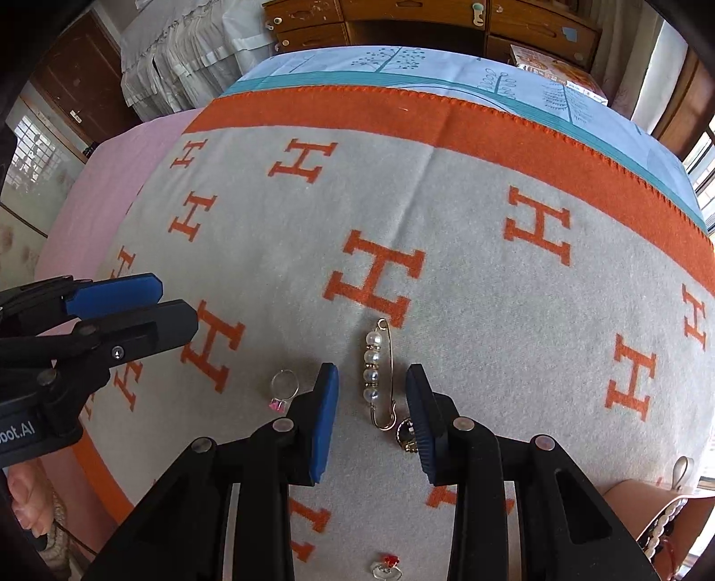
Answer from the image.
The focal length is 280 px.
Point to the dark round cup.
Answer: There isn't a dark round cup in this view.
